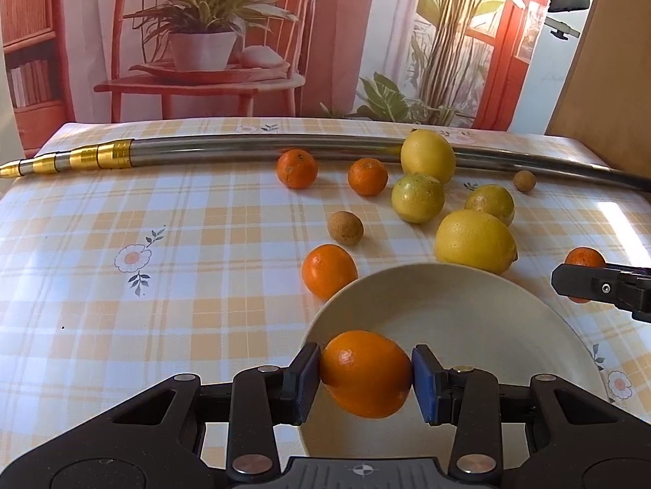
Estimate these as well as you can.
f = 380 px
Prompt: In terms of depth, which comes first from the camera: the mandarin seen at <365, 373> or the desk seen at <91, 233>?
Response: the mandarin

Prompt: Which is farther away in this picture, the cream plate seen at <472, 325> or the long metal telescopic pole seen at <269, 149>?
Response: the long metal telescopic pole

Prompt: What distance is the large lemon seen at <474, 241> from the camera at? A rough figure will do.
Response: 27 centimetres

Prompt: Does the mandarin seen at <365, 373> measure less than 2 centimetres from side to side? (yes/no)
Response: no

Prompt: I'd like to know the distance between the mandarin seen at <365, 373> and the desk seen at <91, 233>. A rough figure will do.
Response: 27 centimetres

